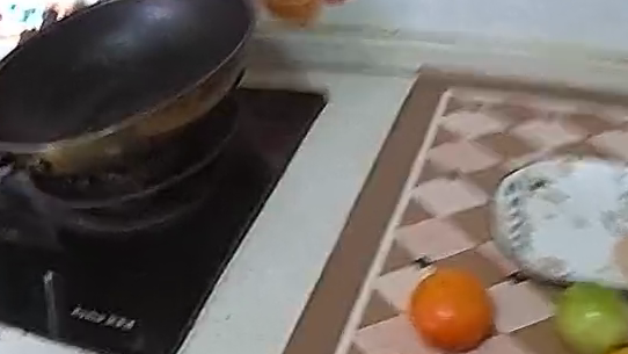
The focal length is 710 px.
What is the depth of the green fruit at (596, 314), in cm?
53.0
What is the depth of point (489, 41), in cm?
78.1
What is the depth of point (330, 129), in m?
0.765
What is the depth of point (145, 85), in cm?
75.2
